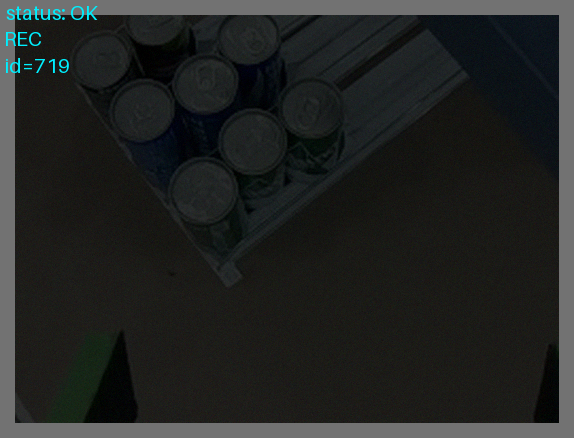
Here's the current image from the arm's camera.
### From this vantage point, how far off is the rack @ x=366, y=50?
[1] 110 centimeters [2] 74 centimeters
2

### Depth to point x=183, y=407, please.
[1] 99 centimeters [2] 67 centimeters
2

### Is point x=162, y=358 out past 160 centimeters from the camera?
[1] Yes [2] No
2

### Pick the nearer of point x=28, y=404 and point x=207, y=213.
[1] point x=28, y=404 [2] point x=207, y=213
2

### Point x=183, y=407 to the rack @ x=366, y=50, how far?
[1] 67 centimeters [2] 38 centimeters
2

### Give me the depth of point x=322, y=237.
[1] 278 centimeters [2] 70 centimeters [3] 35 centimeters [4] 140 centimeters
2

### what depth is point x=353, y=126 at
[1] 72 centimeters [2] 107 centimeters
1

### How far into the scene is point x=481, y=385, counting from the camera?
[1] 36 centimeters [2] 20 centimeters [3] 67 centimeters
3

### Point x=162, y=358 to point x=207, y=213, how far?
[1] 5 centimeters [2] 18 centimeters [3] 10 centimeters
2

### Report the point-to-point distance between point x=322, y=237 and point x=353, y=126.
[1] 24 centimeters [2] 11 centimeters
2

